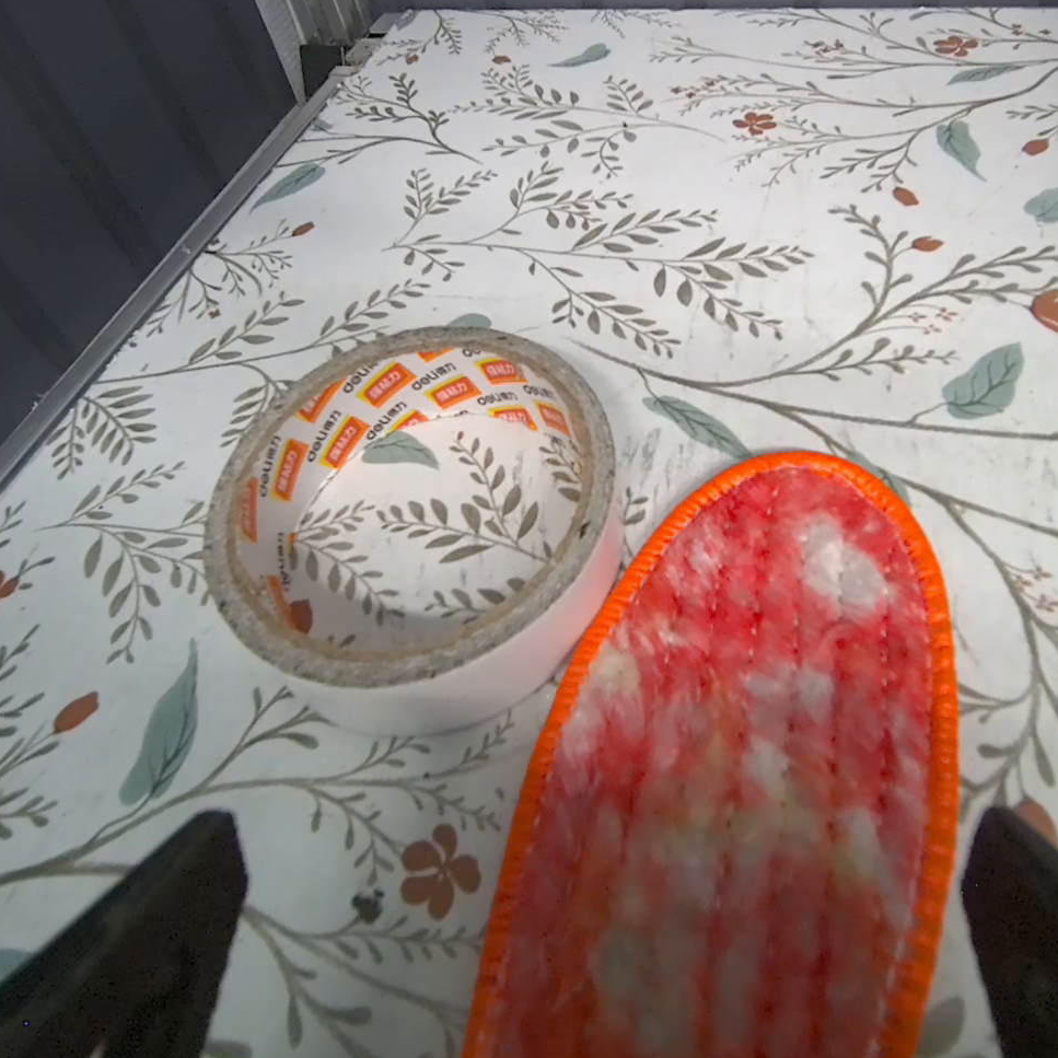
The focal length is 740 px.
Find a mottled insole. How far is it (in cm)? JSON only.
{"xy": [743, 741], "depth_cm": 14.0}
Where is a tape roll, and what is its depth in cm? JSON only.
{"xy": [415, 514], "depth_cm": 18.4}
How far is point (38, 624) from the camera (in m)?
0.18
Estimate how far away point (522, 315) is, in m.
0.23
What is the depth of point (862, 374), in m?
0.20
